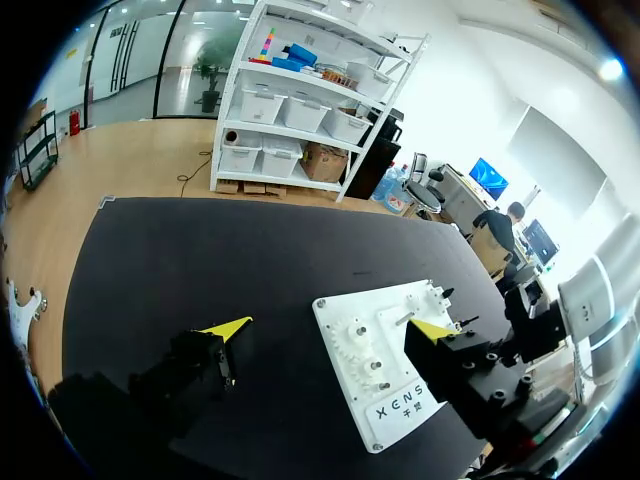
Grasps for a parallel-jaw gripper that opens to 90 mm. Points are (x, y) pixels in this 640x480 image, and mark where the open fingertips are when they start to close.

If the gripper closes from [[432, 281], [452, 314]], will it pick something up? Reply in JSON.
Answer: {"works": true}

